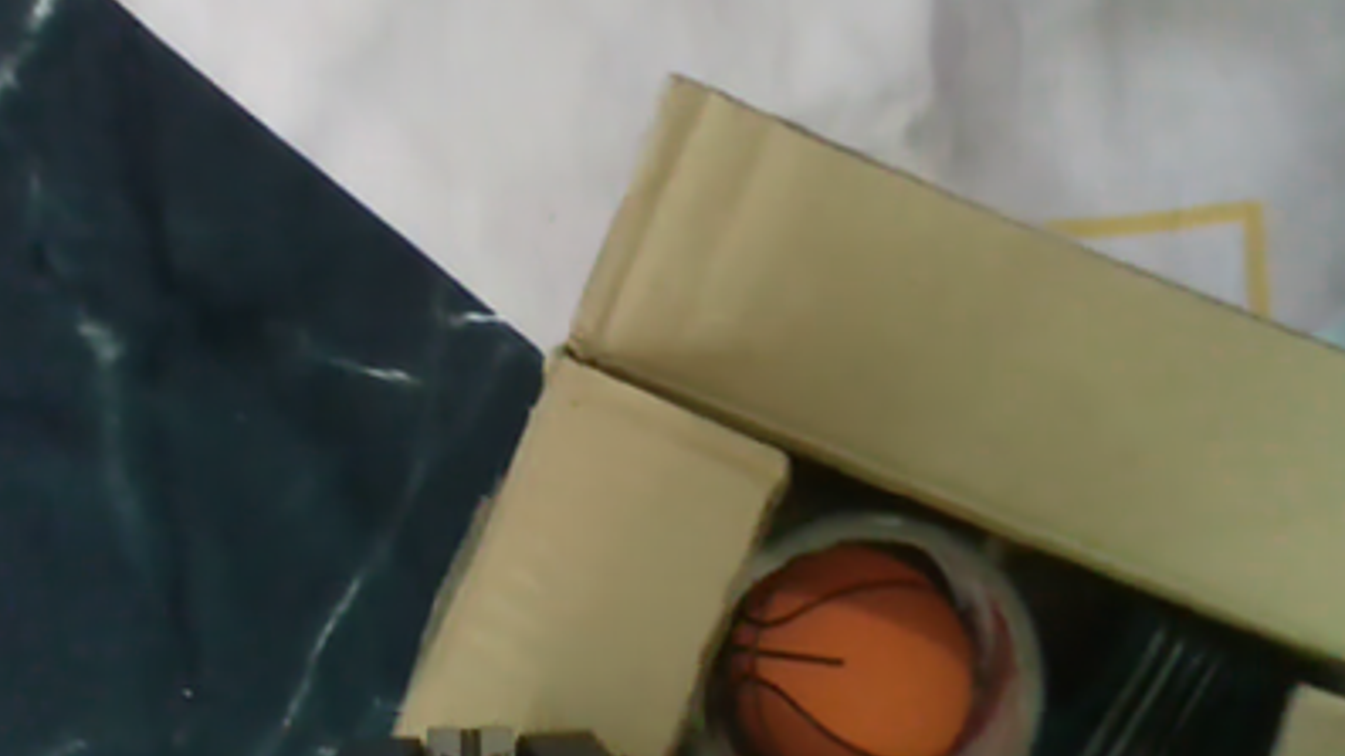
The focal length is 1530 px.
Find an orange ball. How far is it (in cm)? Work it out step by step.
Position in the image: (845, 655)
Opposite edges: (734, 731), (961, 618)
Span in pixels = √((961 - 734)² + (731 - 618)²) = 254 px
Physical span ≈ 6.1 cm
Depth = focal length × physical span / span in pixels = 1530 × 6.1 / 254 = 36.7 cm
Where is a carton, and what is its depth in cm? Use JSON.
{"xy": [845, 327], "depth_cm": 26.7}
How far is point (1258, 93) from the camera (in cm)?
41.5
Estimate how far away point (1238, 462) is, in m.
0.261
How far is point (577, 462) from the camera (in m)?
0.279
